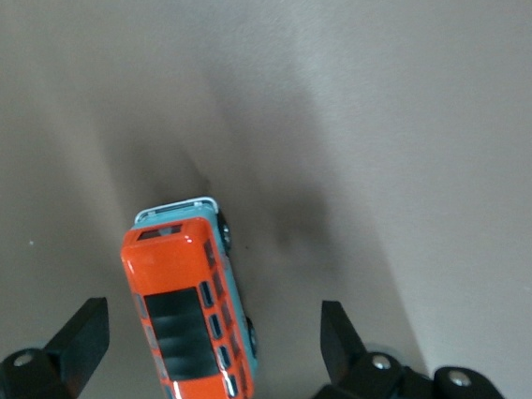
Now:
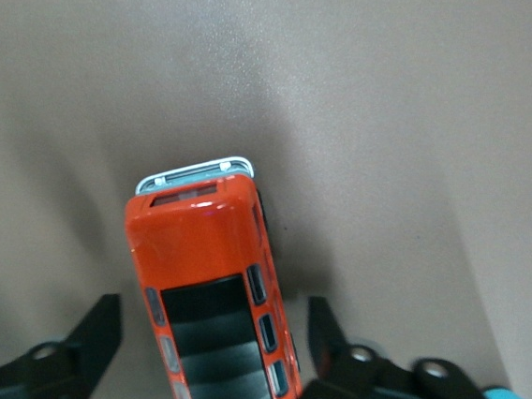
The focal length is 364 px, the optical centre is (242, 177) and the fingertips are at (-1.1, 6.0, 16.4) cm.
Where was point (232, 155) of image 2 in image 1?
[204, 196]
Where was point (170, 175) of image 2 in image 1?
[160, 209]
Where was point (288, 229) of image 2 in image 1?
[248, 248]
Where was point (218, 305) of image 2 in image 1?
[181, 307]
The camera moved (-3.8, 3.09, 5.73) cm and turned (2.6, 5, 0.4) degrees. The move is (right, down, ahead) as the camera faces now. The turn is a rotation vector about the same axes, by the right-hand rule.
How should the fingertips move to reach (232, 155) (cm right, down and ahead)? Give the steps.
Match in image 1: (204, 196)
Lens distortion: small
Without the rotation = (204, 196) rotated by (-2.6, -5, -0.4) degrees = (172, 213)
Shift in x = 172 - 232 = -60 px
Pixels from centre = 172 - 242 = -70 px
Depth = (focal length × move right - pixels from centre × move ahead) / shift = (364 × (-3.8) - (-70) × 5.73) / (-60) = (-1383.2 - (-401.1)) / (-60) = -982.1 / (-60) = 16.4 cm
Right of the camera = (x - centre x) × depth / focal length = (232 - 242) × 16.4 / 364 = -0.5 cm
Down from the camera = (y - centre y) × depth / focal length = (155 - 177) × 16.4 / 364 = -1.0 cm
Offset = (right, down, depth) - fingertips = (-0.5, -1.0, 16.4) - (-1.1, 6.0, 16.4) = (0.6, -7.0, 0.0) cm
Between the fingers? no
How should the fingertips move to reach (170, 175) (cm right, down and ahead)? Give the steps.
Match in image 1: (160, 209)
Lens distortion: small
Without the rotation = (160, 209) rotated by (-2.6, -5, -0.4) degrees = (126, 227)
Shift in y = 227 - 175 = 52 px
Pixels from centre = 227 - 177 = 50 px
Depth = (focal length × move down - pixels from centre × move ahead) / shift = (364 × 3.09 - 50 × 5.73) / 52 = (1124.76 - 286.5) / 52 = 838.26 / 52 = 16.1 cm
Right of the camera = (x - centre x) × depth / focal length = (170 - 242) × 16.1 / 364 = -3.2 cm
Down from the camera = (y - centre y) × depth / focal length = (175 - 177) × 16.1 / 364 = -0.1 cm
Offset = (right, down, depth) - fingertips = (-3.2, -0.1, 16.1) - (-1.1, 6.0, 16.4) = (-2.1, -6.1, -0.3) cm
Between the fingers? no
